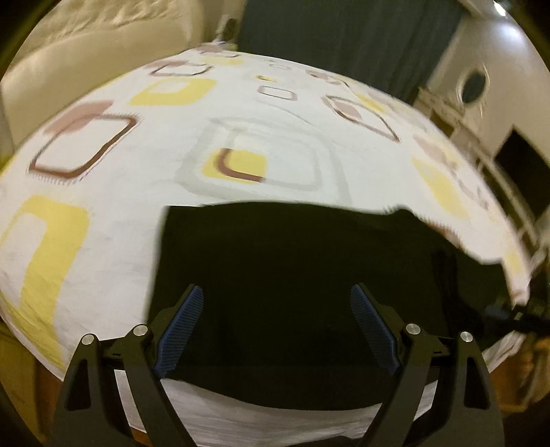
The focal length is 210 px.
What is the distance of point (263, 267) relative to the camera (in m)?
0.163

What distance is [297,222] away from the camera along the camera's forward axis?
0.195 meters

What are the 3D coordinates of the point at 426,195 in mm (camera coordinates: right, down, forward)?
(323, -75, 368)

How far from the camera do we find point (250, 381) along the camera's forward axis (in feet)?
0.361

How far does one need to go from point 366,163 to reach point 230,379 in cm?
39.7

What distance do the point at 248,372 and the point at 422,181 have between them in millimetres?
514

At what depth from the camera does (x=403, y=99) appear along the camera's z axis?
2.255 meters

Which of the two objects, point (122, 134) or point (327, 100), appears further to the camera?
point (327, 100)

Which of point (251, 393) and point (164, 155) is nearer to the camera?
point (251, 393)

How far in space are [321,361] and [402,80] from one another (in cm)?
340.3

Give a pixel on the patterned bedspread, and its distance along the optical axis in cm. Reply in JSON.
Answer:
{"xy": [103, 206], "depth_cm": 18.8}

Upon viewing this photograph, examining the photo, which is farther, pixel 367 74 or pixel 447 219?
pixel 367 74

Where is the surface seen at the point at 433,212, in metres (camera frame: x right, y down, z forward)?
(0.315, -0.035, 0.337)

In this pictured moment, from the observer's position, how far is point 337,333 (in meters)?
0.135

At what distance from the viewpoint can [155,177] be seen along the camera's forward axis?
0.233 metres

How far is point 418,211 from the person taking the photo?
320mm

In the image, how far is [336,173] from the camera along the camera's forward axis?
317 mm

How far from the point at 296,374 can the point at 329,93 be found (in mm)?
823
